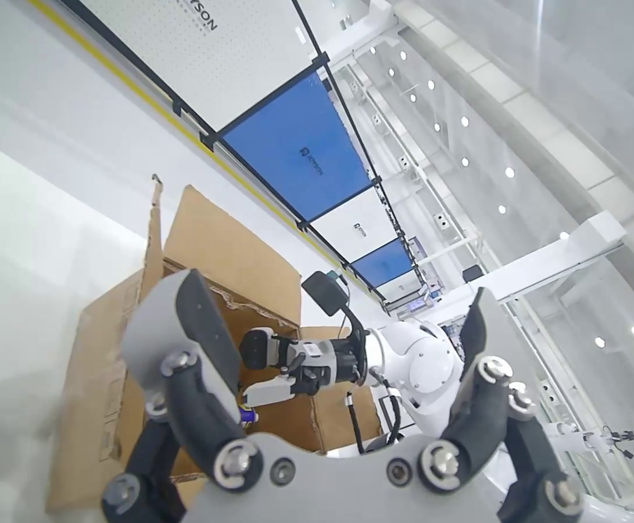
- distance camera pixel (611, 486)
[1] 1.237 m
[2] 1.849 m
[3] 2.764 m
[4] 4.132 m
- 4
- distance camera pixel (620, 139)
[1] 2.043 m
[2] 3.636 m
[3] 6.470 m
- 2
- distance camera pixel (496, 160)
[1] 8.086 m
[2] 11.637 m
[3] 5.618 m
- 3
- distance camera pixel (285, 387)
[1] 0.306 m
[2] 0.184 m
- 1
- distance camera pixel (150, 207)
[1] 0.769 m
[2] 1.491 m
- 2
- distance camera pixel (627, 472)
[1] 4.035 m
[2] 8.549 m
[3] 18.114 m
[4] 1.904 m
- 1
